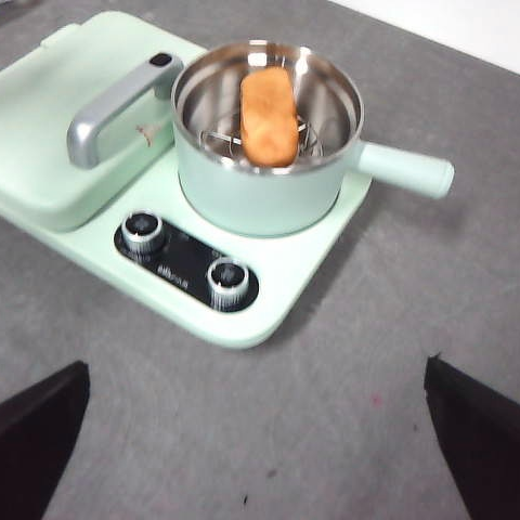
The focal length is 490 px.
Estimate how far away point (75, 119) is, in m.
0.389
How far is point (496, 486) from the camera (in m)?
0.092
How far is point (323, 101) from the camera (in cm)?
43.4
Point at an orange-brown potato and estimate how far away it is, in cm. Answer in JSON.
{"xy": [268, 107], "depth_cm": 39.9}
